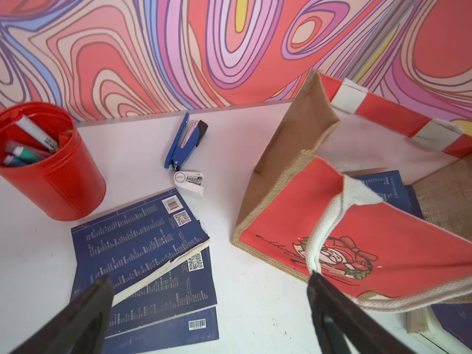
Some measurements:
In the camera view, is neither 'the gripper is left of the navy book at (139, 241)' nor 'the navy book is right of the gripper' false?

no

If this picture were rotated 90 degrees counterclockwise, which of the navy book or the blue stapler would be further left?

the blue stapler

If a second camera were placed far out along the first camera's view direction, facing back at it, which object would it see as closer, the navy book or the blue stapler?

the blue stapler

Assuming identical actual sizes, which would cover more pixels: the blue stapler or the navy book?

the navy book

